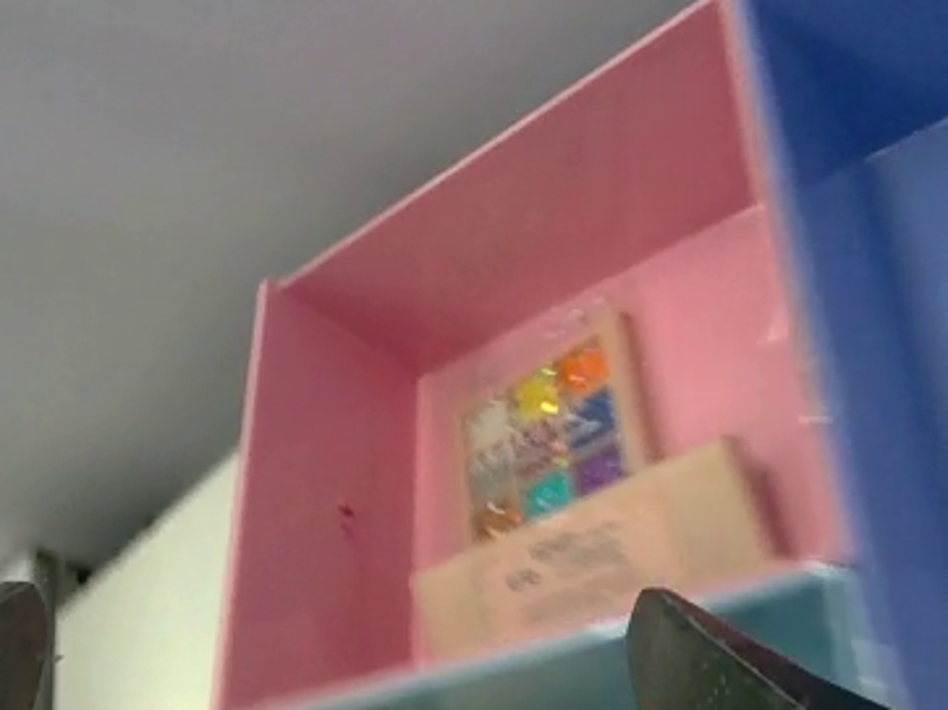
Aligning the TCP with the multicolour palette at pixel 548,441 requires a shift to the right.
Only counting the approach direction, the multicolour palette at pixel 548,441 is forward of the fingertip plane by 13.2 cm.
